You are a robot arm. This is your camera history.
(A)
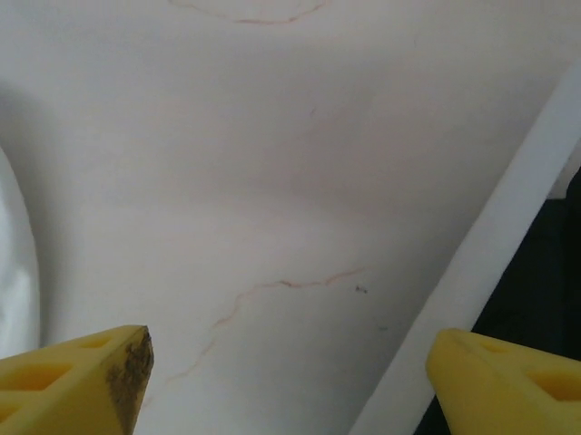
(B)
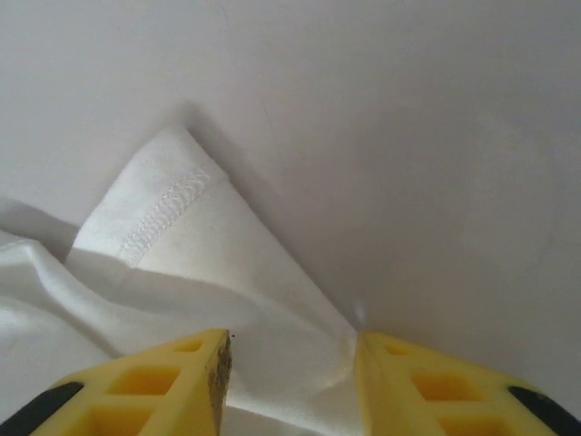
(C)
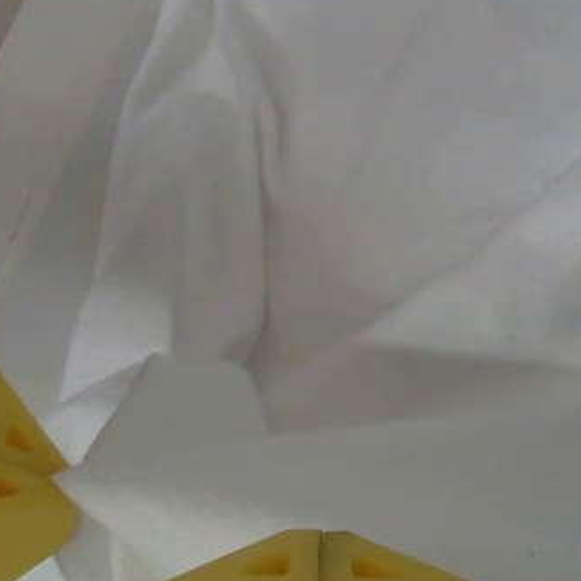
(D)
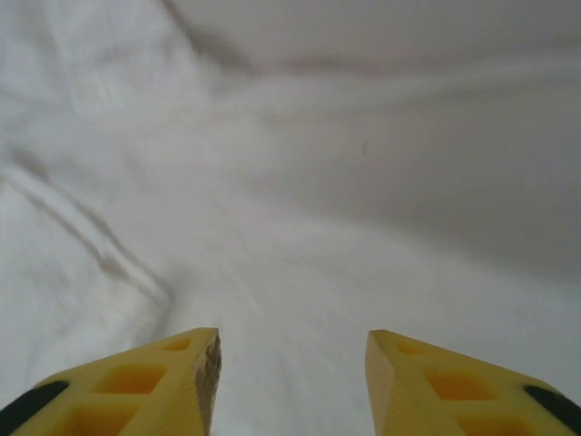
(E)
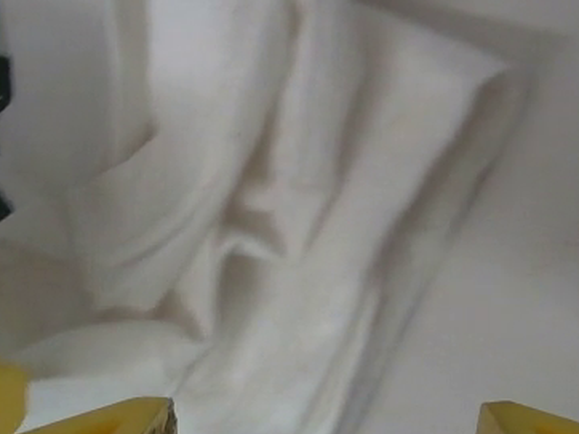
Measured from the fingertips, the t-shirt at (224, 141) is 3.6 inches away.
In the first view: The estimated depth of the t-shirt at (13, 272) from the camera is 7.8 inches.
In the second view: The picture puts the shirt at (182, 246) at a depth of 4.0 inches.
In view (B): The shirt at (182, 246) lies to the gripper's left.
